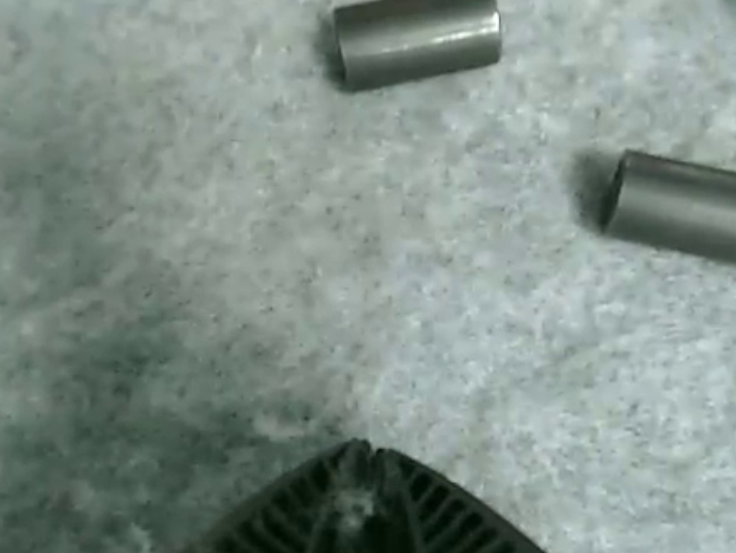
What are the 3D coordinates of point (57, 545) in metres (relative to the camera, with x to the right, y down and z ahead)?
(-0.059, 0.051, 0.146)

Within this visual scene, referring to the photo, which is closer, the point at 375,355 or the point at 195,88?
the point at 375,355

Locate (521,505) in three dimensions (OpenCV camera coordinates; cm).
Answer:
(2.9, 4.4, 14.1)

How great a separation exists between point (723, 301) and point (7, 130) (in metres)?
0.160

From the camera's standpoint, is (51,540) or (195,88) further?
(195,88)

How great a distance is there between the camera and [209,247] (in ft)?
0.540

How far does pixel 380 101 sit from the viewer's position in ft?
0.569

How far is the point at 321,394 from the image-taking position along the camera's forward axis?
0.152 m

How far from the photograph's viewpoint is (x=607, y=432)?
0.471 ft

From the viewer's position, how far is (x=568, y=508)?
140 mm

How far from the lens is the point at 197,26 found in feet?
0.605

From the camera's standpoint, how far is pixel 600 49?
0.173 m

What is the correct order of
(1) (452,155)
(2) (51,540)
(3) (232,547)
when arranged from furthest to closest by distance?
(1) (452,155), (2) (51,540), (3) (232,547)

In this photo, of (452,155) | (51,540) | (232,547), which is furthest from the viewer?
(452,155)

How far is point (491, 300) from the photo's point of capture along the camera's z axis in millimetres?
155

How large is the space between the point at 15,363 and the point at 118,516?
3.9 centimetres

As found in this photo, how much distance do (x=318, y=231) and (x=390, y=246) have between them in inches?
0.63

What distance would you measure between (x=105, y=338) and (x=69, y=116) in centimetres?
5.4

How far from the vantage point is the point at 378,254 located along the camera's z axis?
6.33 inches

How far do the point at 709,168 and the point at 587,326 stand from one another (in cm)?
3.9

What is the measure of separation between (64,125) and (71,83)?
0.035ft

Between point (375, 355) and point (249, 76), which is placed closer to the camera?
point (375, 355)

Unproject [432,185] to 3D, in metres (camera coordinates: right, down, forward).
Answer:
(0.014, -0.020, 0.165)
